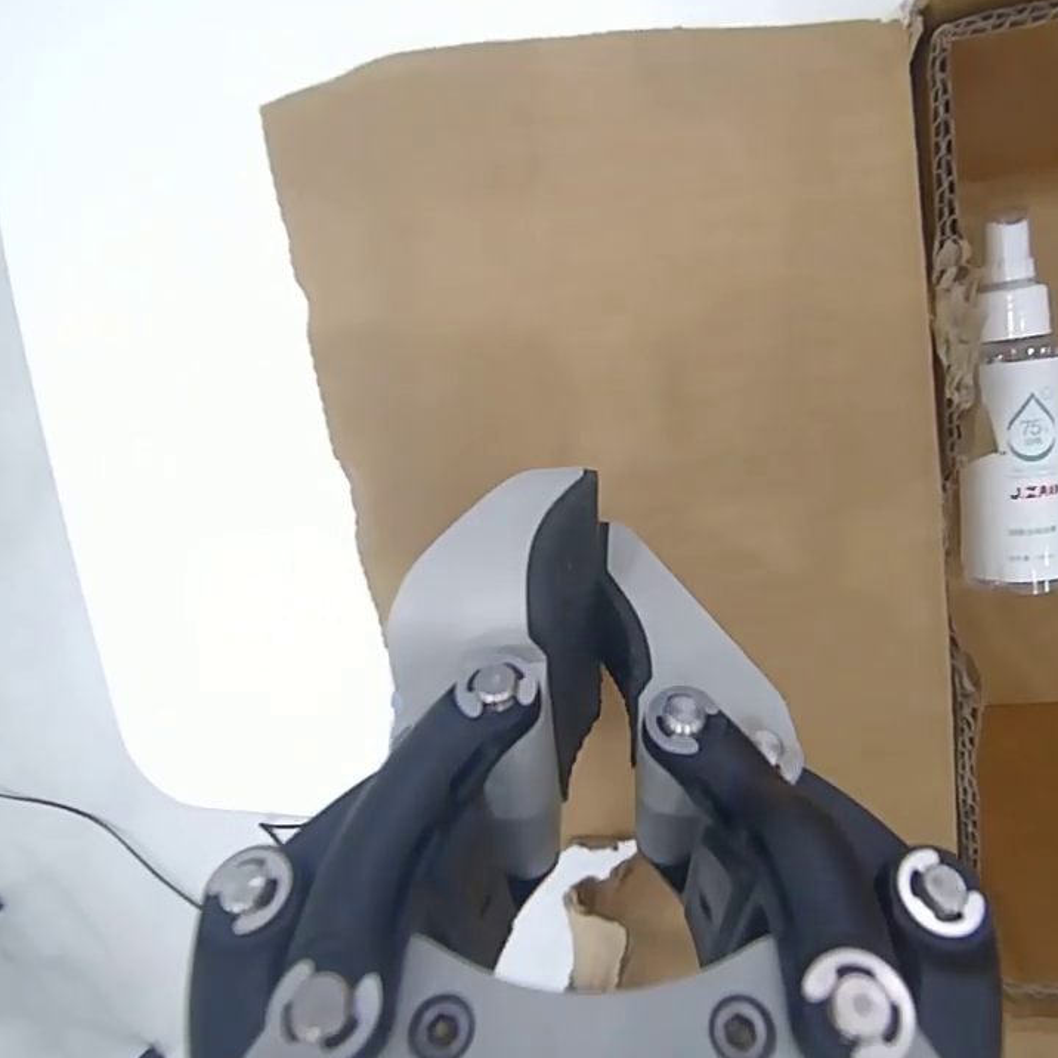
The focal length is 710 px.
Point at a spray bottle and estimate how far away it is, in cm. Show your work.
Position in the image: (1015, 495)
Opposite edges: (1018, 214), (1018, 590)
Apparent size = 590 - 214 = 376 px
Physical size ≈ 13.6 cm
Depth = focal length · physical size / apparent size = 710 · 13.6 / 376 = 25.7 cm
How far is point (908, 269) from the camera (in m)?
0.142
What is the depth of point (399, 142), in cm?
15.4
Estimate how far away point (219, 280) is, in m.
0.347
